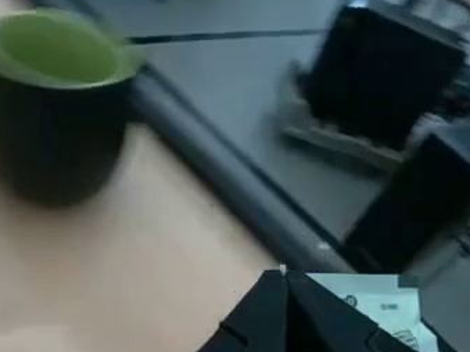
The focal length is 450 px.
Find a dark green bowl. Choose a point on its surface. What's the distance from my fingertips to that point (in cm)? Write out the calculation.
Where the fingertips would meet: pixel (277, 287), depth ≈ 10.9 cm
Dark green bowl: pixel (61, 96), depth ≈ 24.3 cm
Ahead = object depth − fingertip depth = 24.3 − 10.9 = 13.4 cm
Right of the fingertips ≈ -10.4 cm
Down from the fingertips ≈ -8.0 cm
Distance = √(ahead² + right² + down²) = √(13.4² + (-10.4)² + (-8.0)²) = 18.8 cm
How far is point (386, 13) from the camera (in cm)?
177.0
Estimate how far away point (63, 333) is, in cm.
25.9
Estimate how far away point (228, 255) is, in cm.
35.1
